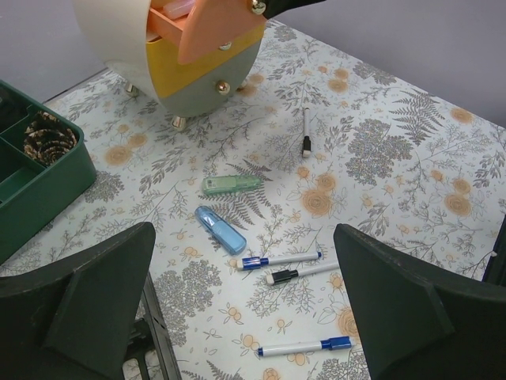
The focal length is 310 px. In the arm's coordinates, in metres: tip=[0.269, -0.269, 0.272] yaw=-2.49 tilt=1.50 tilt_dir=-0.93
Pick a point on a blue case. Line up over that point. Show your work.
Blue case: at (231, 239)
Going straight down, the gripper lands at: (230, 336)
Gap right in the picture: about -0.003 m
Gap up in the picture: about 0.113 m
Picture right, in the arm's axes = (cos(yaw), sin(yaw)) = (cos(-2.49), sin(-2.49)) = (-0.795, -0.606)
Picture up, in the arm's axes = (-sin(yaw), cos(yaw)) = (0.606, -0.795)
Move = gap right * picture right + gap up * picture up = -0.003 * (-0.795, -0.606) + 0.113 * (0.606, -0.795) = (0.071, -0.088) m
Target = tip + move = (0.269, -0.269) + (0.071, -0.088) = (0.340, -0.357) m
Distance to move = sqrt(0.071^2 + (-0.088)^2) = 0.113 m
Lined up before the move (within 0.02 m)? 0.113 >= 0.02, so no
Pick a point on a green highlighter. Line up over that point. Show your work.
Green highlighter: at (229, 184)
Going straight down, the gripper lands at: (230, 336)
Gap right in the picture: about -0.009 m
Gap up in the picture: about 0.201 m
Picture right, in the arm's axes = (cos(yaw), sin(yaw)) = (cos(-2.49), sin(-2.49)) = (-0.795, -0.606)
Picture up, in the arm's axes = (-sin(yaw), cos(yaw)) = (0.606, -0.795)
Move = gap right * picture right + gap up * picture up = -0.009 * (-0.795, -0.606) + 0.201 * (0.606, -0.795) = (0.129, -0.154) m
Target = tip + move = (0.269, -0.269) + (0.129, -0.154) = (0.398, -0.423) m
Distance to move = sqrt(0.129^2 + (-0.154)^2) = 0.201 m
Lined up before the move (within 0.02 m)? 0.201 >= 0.02, so no
